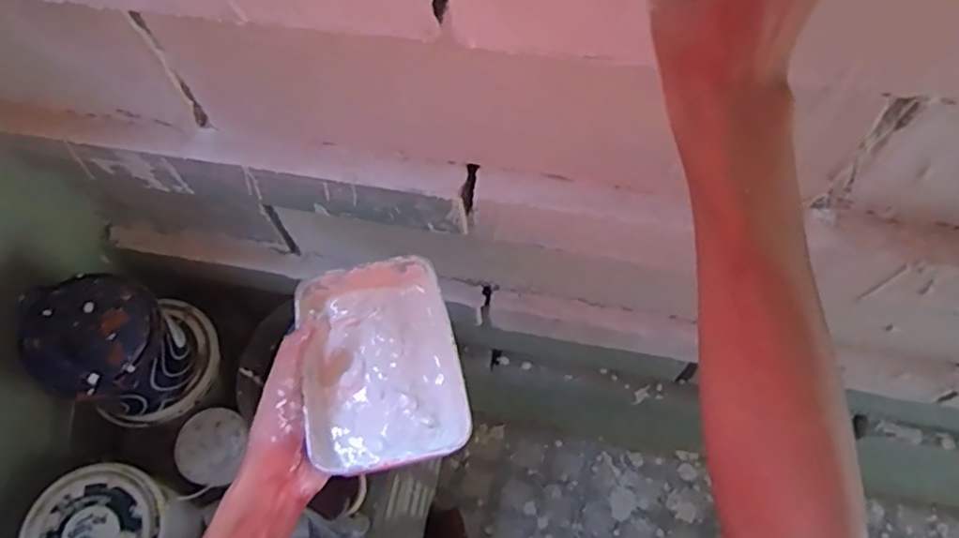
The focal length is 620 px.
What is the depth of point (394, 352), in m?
0.45
